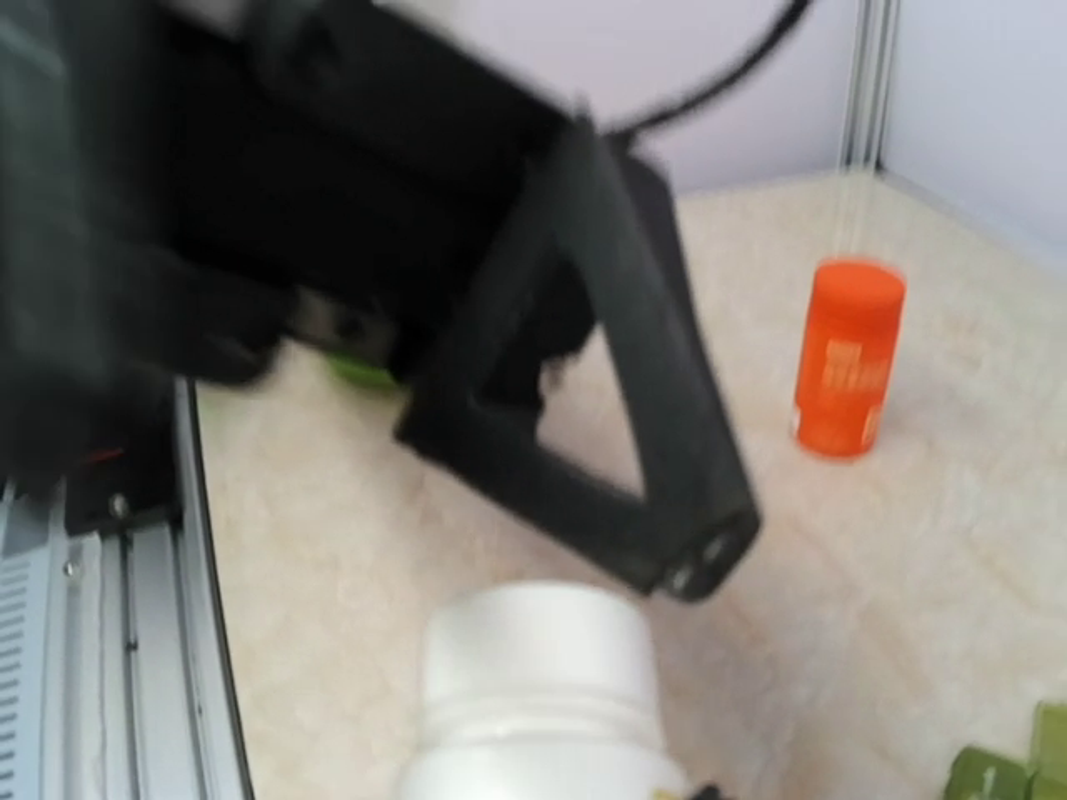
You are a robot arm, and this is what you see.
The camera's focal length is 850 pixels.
Comparing how far the white bottle @ (539, 670) and the orange-red bottle @ (857, 295) are from the camera, the farther is the orange-red bottle.
The span of the orange-red bottle @ (857, 295) along its longest direction is 11.6 centimetres.
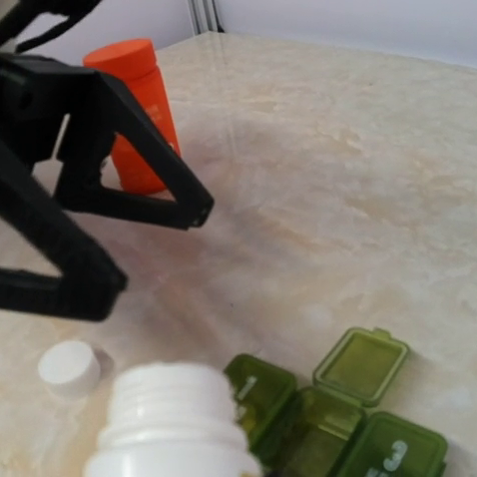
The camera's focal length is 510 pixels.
Comparing how far the white bottle @ (173, 429) and the white cap @ (68, 366) are from the camera, the farther is the white cap.
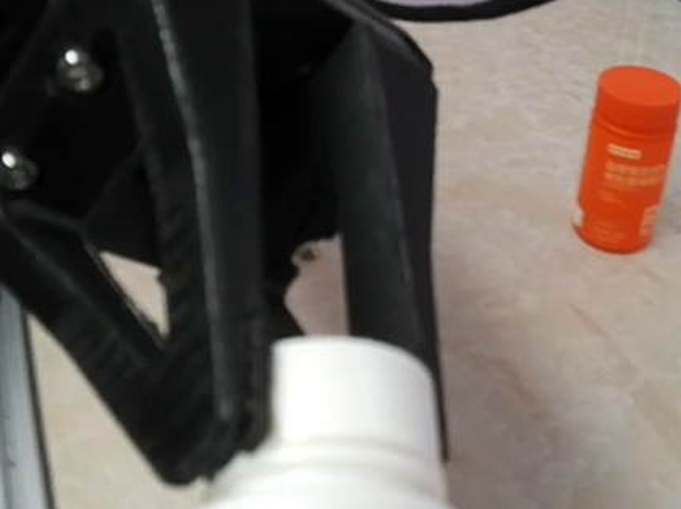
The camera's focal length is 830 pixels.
Comparing how far the orange-red bottle @ (634, 121) and the white bottle @ (346, 475) are from the camera, the farther is the orange-red bottle.
